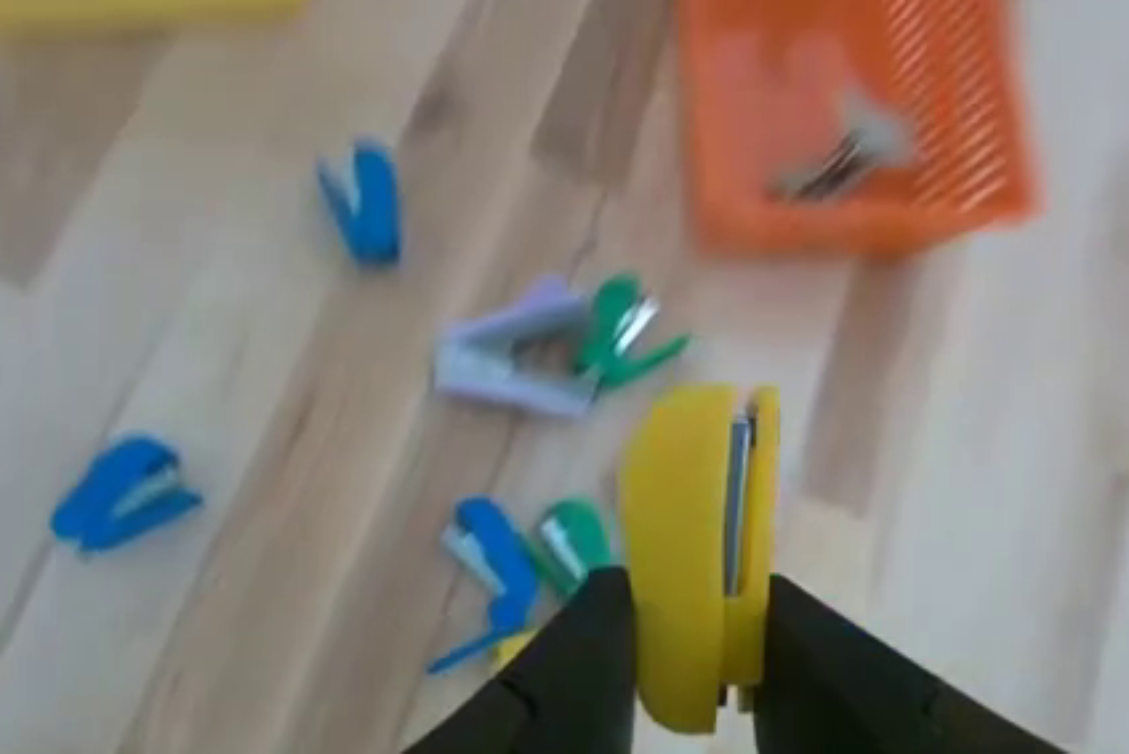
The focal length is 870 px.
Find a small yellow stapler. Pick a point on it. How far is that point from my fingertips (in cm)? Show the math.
Where the fingertips would meet: pixel (694, 606), depth ≈ 10.9 cm
Small yellow stapler: pixel (693, 520), depth ≈ 9.3 cm
Forward = object depth − fingertip depth = 9.3 − 10.9 = -1.6 cm
Right of the fingertips ≈ -0.2 cm
Down from the fingertips ≈ -1.2 cm
Straight-line distance = √(forward² + right² + down²) = √((-1.6)² + (-0.2)² + (-1.2)²) = 2.0 cm
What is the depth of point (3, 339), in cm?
27.7
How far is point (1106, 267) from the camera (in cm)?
35.1
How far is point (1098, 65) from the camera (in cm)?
37.1
